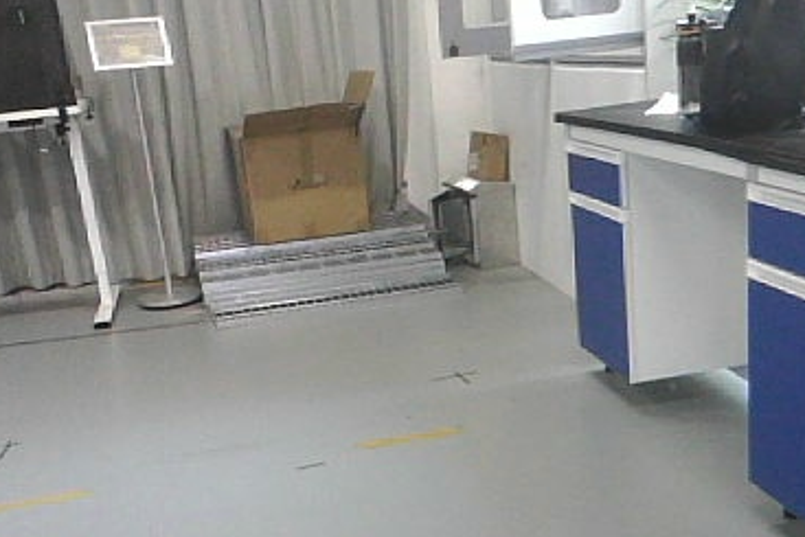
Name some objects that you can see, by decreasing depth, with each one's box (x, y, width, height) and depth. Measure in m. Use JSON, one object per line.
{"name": "cardboard box", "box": [467, 132, 44, 50], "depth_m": 4.478}
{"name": "cardboard box", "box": [233, 70, 140, 173], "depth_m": 4.323}
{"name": "metal platform", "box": [195, 221, 261, 99], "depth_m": 4.174}
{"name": "blue and white cabinet", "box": [566, 129, 182, 255], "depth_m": 2.660}

